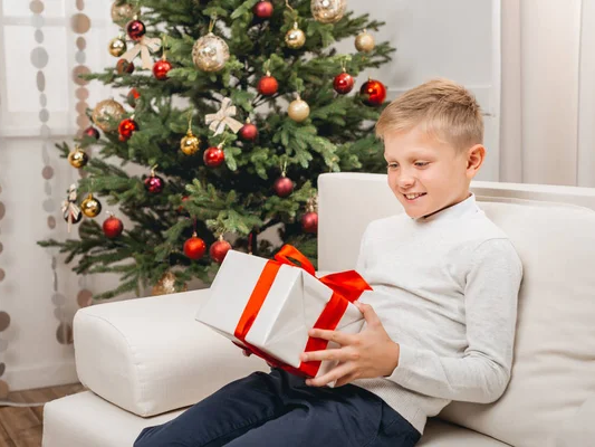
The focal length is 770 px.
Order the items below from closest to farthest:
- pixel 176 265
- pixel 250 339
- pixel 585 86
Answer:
pixel 250 339, pixel 585 86, pixel 176 265

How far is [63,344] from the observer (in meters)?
3.14

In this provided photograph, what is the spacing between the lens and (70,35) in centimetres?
300

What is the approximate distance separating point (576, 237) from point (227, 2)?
146 cm

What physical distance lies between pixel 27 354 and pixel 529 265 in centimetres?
233

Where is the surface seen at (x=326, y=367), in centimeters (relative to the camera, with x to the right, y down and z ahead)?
(5, 24, 129)

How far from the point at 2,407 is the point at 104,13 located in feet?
5.24

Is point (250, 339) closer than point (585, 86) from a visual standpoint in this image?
Yes

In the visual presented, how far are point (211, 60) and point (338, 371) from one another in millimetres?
1313

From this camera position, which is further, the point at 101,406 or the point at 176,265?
the point at 176,265

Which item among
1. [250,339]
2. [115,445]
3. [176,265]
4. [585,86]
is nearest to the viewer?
[250,339]

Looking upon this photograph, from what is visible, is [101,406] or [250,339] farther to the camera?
[101,406]

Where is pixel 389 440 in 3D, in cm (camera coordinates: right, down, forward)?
(16, 37, 131)

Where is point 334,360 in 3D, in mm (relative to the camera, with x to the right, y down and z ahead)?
(61, 227, 1274)

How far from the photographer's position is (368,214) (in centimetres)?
183

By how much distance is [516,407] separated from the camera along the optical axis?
4.42ft

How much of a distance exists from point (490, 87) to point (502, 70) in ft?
0.77

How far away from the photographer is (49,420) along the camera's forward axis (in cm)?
167

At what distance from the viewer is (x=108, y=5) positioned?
10.0 feet

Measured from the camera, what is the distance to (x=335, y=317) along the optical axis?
1.27m

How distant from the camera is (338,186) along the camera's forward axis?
193 centimetres

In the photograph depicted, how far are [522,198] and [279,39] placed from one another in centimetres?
120

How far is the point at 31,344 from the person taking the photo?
310 centimetres
